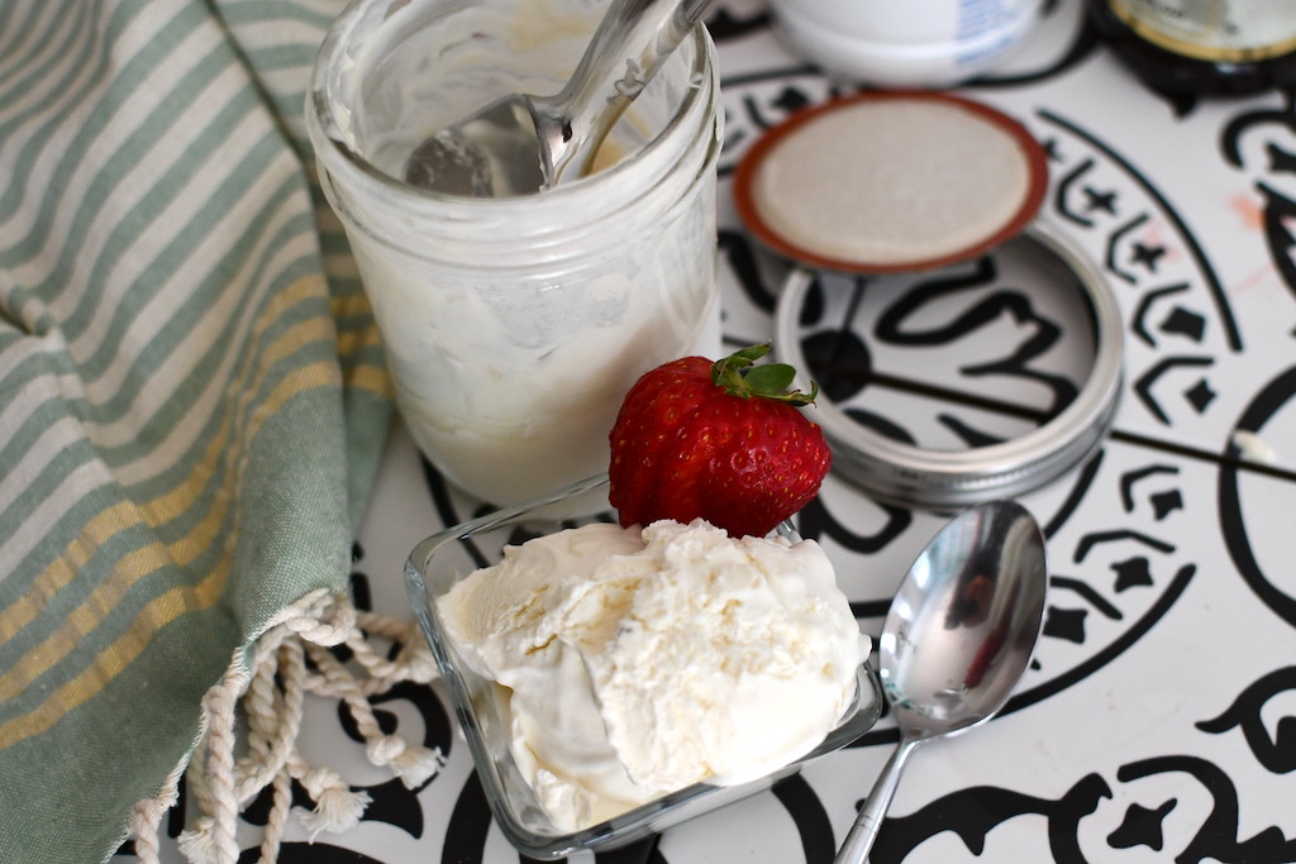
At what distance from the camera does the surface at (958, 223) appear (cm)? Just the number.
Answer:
50.5
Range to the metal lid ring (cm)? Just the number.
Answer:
46.5
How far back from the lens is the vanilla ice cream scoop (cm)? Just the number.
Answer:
37.9
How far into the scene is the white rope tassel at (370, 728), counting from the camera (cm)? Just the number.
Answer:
43.9
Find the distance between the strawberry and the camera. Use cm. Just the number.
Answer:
40.3
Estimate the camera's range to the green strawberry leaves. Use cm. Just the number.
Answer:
40.8
